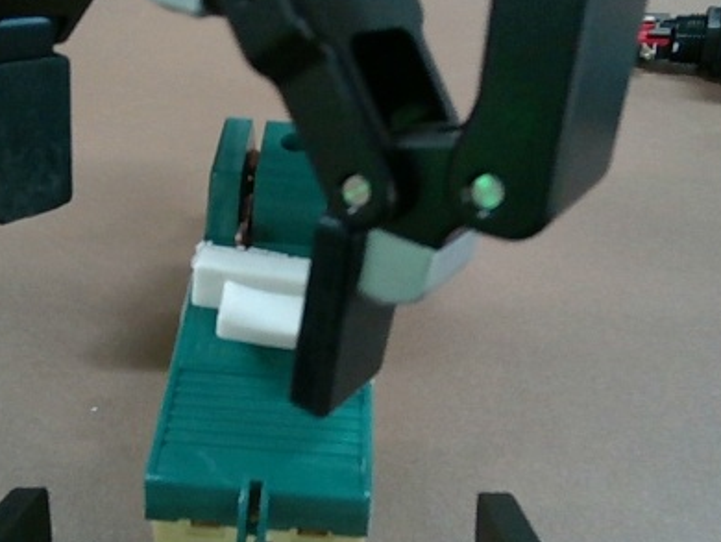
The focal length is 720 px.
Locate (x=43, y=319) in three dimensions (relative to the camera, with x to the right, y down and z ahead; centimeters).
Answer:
(-8.9, 1.3, 19.4)

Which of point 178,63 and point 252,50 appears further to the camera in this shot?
point 178,63

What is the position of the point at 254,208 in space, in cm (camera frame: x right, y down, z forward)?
(-2.7, -1.6, 17.6)

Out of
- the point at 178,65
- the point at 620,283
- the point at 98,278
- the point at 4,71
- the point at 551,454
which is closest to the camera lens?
the point at 4,71

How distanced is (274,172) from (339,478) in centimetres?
7.7

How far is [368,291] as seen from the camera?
11.3 cm

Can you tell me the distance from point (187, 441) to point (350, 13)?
84mm

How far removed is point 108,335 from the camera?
192 millimetres

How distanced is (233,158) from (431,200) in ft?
0.292

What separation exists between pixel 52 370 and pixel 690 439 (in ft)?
0.539

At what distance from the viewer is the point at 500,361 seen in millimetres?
201

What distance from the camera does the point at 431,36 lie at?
0.353 meters

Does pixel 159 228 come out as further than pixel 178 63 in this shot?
No

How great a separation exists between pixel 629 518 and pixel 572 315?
2.56 inches

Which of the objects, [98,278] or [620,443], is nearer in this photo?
[620,443]

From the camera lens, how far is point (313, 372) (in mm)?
121

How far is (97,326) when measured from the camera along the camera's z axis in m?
0.194

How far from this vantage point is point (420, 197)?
103 millimetres

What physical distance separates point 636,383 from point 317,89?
0.455ft

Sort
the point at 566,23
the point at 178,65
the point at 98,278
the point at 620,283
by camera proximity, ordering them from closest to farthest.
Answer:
the point at 566,23 < the point at 98,278 < the point at 620,283 < the point at 178,65

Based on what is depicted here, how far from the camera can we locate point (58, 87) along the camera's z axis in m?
0.153

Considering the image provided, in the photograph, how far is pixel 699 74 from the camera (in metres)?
0.346

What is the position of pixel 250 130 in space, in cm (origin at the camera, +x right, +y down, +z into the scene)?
(-2.9, -3.7, 18.9)
